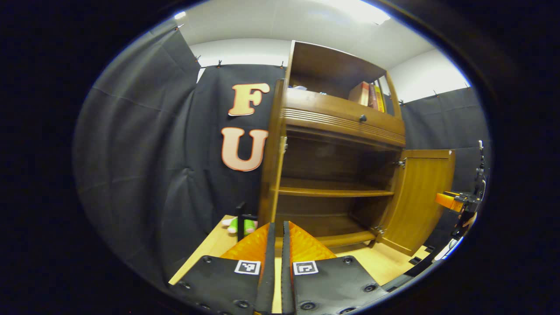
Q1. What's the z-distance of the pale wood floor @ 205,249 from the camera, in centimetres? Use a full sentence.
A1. Seen from the camera, the pale wood floor @ 205,249 lies at a depth of 41.3 centimeters.

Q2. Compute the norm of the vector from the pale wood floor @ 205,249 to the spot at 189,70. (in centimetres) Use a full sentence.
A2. The distance from the pale wood floor @ 205,249 to the spot at 189,70 is 134.3 centimeters.

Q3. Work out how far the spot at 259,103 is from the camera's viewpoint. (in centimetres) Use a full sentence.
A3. The range from the camera to the spot at 259,103 is 89.6 centimeters.

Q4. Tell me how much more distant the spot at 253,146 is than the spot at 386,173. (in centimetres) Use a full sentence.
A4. The depth of the spot at 253,146 minus the depth of the spot at 386,173 comes out to 32.7 centimeters.

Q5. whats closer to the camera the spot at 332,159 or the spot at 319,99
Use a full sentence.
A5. From the camera's viewpoint, the closer of the spot at 332,159 and the spot at 319,99 is the spot at 319,99.

